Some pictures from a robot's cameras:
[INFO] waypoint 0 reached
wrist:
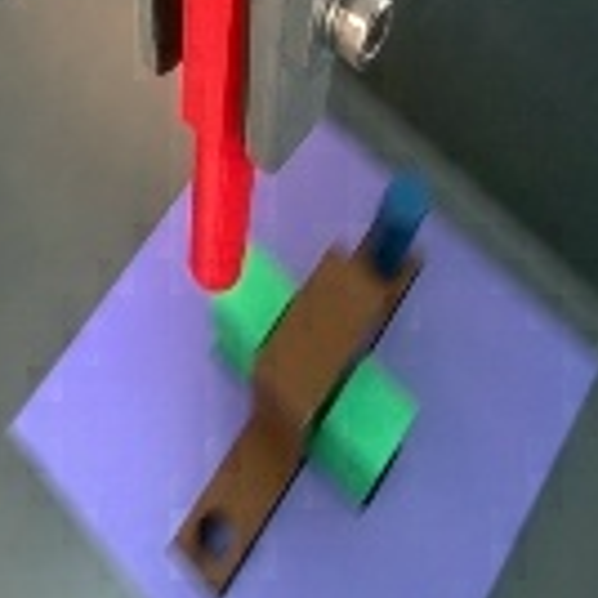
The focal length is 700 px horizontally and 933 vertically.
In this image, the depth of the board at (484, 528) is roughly thirty-eight centimetres.
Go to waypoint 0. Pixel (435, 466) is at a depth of thirty-nine centimetres.
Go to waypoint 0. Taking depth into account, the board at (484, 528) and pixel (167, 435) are seventeen centimetres apart.
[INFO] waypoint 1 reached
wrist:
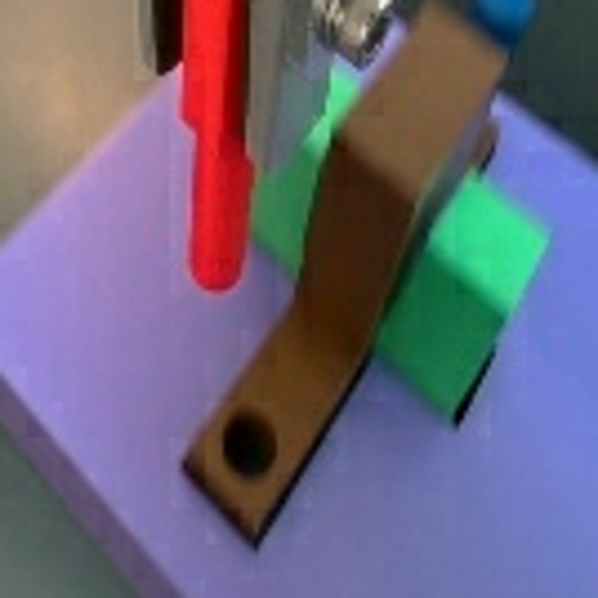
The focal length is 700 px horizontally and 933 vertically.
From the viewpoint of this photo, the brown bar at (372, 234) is twenty-two centimetres away.
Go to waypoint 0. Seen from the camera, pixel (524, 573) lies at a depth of forty-three centimetres.
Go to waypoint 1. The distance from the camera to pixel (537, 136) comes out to thirty-four centimetres.
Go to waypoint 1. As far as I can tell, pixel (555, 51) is thirty-nine centimetres from the camera.
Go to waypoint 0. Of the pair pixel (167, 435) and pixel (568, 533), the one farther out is pixel (568, 533).
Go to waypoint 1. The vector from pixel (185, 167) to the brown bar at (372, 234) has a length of eleven centimetres.
